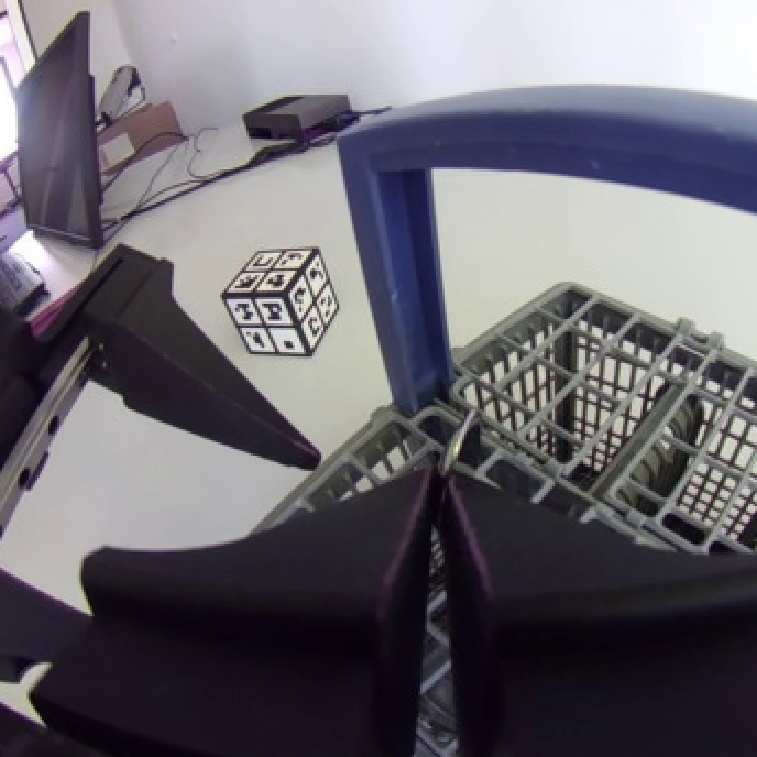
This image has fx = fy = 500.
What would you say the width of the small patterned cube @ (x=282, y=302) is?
81 mm
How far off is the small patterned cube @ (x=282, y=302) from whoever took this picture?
338 mm
